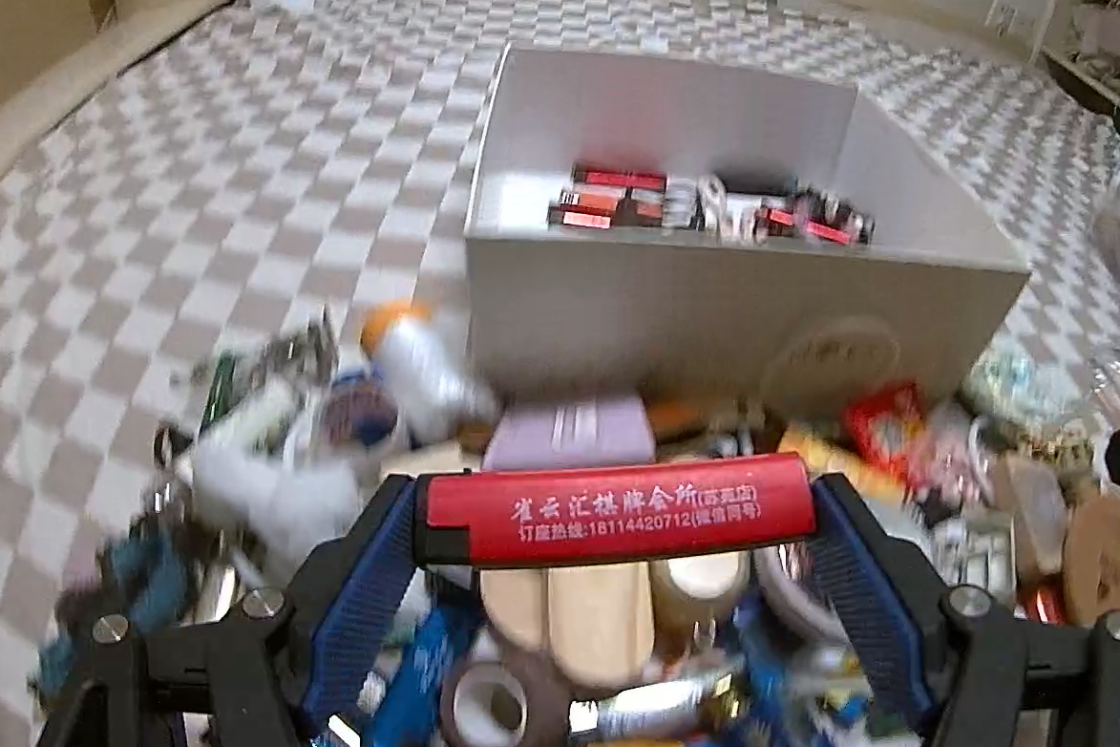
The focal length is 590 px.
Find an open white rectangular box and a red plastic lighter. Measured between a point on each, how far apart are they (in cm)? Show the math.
Open white rectangular box: pixel (741, 285), depth: about 25.8 cm
Red plastic lighter: pixel (617, 513), depth: about 10.5 cm
Difference in the image plane: about 7.9 cm
Depth difference = 25.8 - 10.5 = 15.3 cm
Straight-line distance = sqrt(difference in the image plane^2 + depth difference^2) = sqrt(7.9^2 + 15.3^2) = 17.2 cm
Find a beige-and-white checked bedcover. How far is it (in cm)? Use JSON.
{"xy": [233, 151], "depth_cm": 45.1}
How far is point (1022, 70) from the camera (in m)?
1.14
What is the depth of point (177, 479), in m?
0.20
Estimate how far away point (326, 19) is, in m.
0.72
